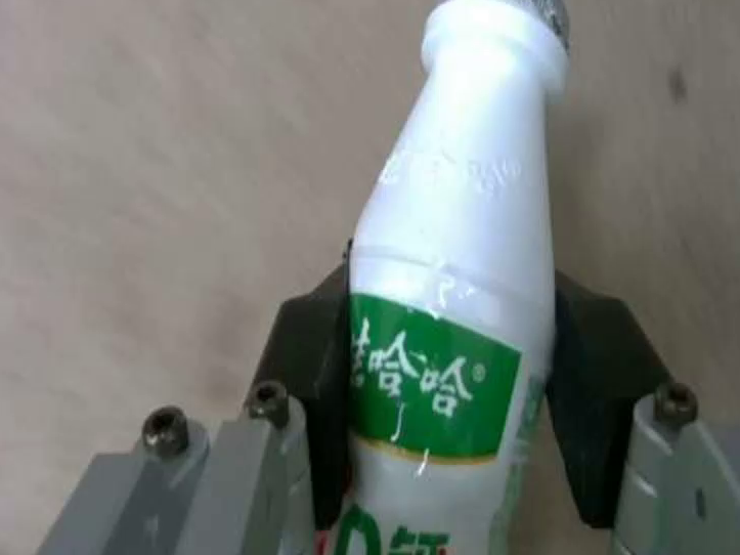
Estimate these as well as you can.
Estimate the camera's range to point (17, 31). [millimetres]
Close to 243 mm.
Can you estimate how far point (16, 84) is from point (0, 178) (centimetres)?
That's roughly 3.3 cm.
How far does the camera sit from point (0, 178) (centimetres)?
23.0 cm from the camera.
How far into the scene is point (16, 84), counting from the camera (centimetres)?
Around 23.7 cm.
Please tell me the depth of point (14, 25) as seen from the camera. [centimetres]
Its depth is about 24.4 cm.
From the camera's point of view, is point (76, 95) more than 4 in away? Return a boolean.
True
